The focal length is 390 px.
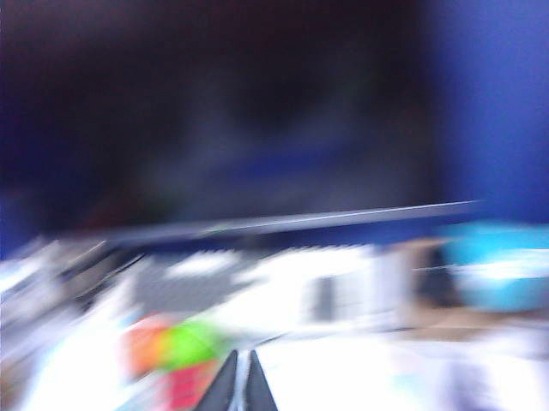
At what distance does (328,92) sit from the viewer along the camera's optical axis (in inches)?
14.87

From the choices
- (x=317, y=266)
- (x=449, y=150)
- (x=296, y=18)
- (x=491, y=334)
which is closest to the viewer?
(x=296, y=18)

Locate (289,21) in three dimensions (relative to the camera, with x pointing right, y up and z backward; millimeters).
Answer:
(9, 162, -348)

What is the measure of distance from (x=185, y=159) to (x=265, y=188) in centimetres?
9.8

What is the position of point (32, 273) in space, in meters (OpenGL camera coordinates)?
(-0.456, -0.129, -0.723)

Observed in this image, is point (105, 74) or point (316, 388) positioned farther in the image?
point (316, 388)

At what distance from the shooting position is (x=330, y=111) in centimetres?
38.8

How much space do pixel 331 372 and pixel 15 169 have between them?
47.9cm

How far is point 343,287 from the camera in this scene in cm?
54.8

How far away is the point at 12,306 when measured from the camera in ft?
2.19

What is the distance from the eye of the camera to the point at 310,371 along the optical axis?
490mm

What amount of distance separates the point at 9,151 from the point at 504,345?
61.4 cm

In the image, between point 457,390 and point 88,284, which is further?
point 88,284

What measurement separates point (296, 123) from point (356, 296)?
10.27 inches

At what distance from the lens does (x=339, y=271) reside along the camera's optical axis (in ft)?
1.87

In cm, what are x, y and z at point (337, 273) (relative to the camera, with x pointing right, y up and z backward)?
(8.5, -10.1, -56.8)

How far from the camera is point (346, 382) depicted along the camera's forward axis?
0.47m

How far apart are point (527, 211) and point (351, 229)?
24.6 centimetres

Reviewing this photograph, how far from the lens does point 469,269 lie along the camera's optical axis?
1.651 ft

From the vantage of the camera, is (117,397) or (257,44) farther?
(117,397)

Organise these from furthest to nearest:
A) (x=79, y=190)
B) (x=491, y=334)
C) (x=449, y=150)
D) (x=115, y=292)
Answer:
(x=115, y=292), (x=79, y=190), (x=491, y=334), (x=449, y=150)

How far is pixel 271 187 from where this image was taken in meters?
0.46

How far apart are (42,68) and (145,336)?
1.147 feet
